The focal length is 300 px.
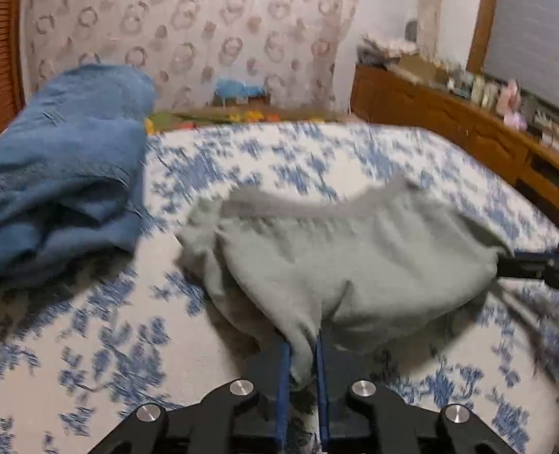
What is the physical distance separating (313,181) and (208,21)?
1.833 meters

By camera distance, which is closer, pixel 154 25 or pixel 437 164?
pixel 437 164

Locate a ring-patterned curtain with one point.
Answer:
(193, 10)

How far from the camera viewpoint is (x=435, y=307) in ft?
0.443

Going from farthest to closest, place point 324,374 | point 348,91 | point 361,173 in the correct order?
point 348,91, point 361,173, point 324,374

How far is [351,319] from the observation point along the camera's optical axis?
12.3 cm

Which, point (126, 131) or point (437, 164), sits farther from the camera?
point (437, 164)

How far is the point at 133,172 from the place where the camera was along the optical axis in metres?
0.196

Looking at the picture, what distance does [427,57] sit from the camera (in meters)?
1.620

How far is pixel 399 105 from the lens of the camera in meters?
1.708

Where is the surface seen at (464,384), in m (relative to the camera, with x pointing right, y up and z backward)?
(0.104, -0.087, -0.132)

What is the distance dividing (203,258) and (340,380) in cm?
11.3

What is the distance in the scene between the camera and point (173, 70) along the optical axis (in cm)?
165.9

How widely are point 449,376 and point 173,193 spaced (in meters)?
0.250

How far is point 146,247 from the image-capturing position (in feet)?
0.655

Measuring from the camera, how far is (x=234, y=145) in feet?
1.136

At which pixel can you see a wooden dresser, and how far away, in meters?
(458, 123), 1.321 meters

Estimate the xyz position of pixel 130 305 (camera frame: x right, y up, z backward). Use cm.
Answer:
(-8.9, -4.4, -16.1)

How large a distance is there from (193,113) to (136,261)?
1254 mm
